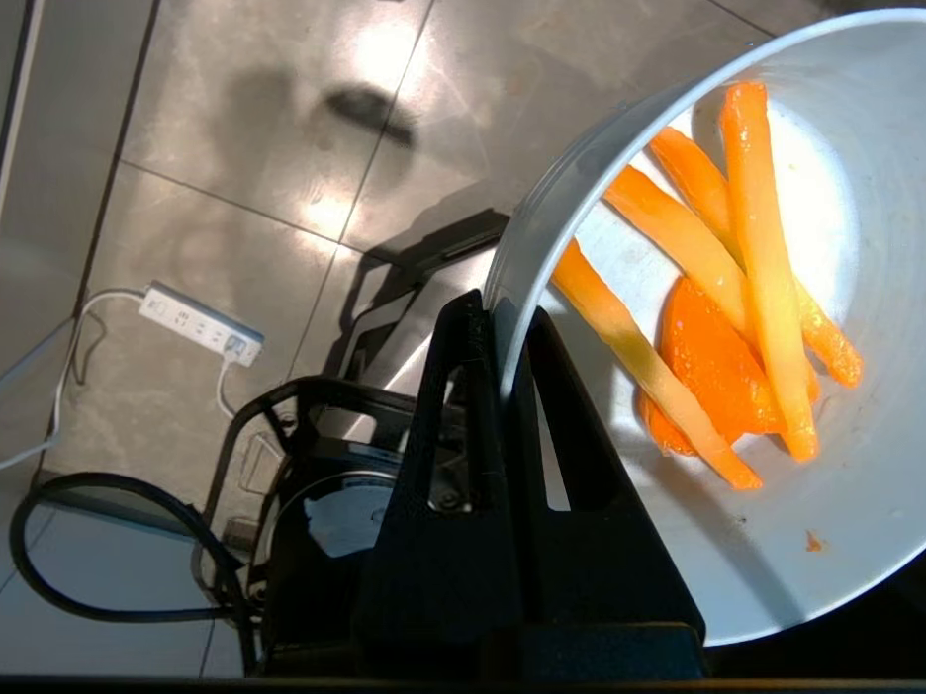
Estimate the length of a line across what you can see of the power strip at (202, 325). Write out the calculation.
True size ≈ 21.1 cm
Opposite edges: (145, 296), (258, 353)
Apparent size = √((258 − 145)² + (353 − 296)²) = 127 px
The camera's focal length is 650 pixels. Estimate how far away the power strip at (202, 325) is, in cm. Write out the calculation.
Distance = focal length × true size ÷ apparent size = 650 × 21.1 ÷ 127 = 108.0 cm
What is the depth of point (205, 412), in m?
1.220
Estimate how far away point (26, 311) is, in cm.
81.2
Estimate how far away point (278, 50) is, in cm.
99.0
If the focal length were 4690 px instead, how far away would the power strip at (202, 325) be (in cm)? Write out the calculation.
Distance = focal length × true size ÷ apparent size = 4690 × 21.1 ÷ 127 = 779.2 cm
